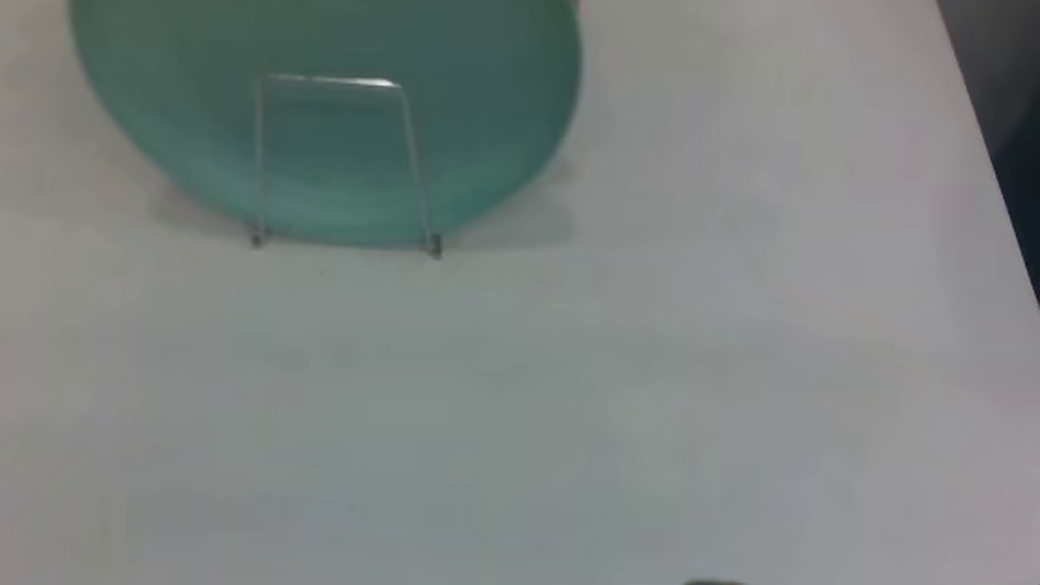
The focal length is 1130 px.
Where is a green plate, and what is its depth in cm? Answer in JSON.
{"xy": [325, 23], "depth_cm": 49.0}
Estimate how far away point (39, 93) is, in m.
0.579
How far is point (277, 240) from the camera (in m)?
0.535
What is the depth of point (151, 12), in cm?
48.1
